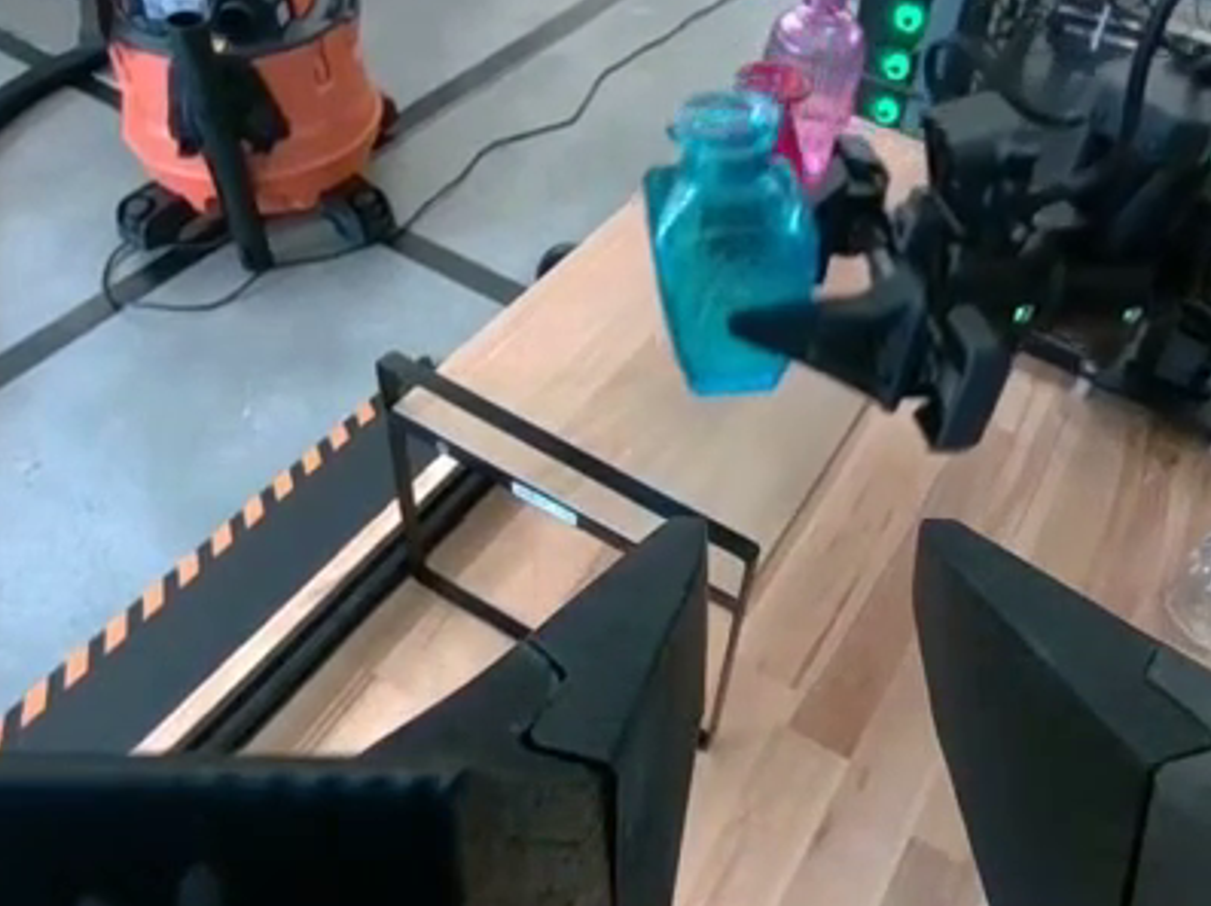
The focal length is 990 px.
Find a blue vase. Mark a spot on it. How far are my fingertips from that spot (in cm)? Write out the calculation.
Where the fingertips would meet: pixel (827, 565), depth ≈ 11.0 cm
Blue vase: pixel (733, 230), depth ≈ 39.3 cm
Ahead = object depth - fingertip depth = 39.3 - 11.0 = 28.3 cm
Right of the fingertips ≈ -1.1 cm
Down from the fingertips ≈ -8.4 cm
Distance = sqrt(ahead^2 + right^2 + down^2) = sqrt(28.3^2 + (-1.1)^2 + (-8.4)^2) = 29.5 cm
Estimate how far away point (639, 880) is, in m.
0.068
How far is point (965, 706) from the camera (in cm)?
9.1
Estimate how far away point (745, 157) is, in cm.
38.3
